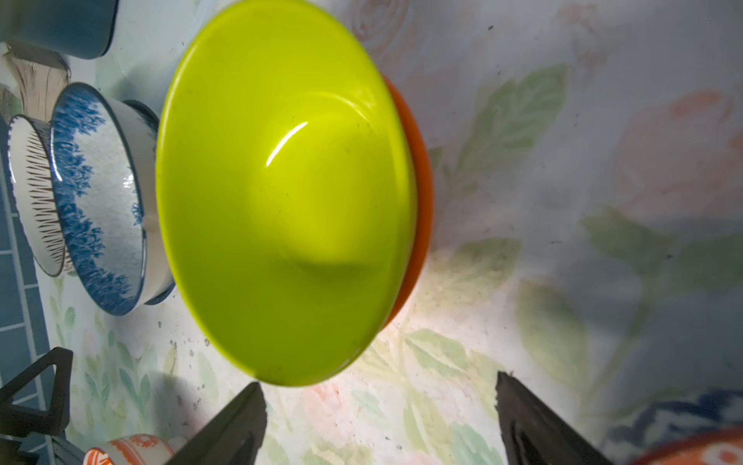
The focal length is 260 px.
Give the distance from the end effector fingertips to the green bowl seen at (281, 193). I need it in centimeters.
9.4

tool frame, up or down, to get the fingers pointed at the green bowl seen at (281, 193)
up

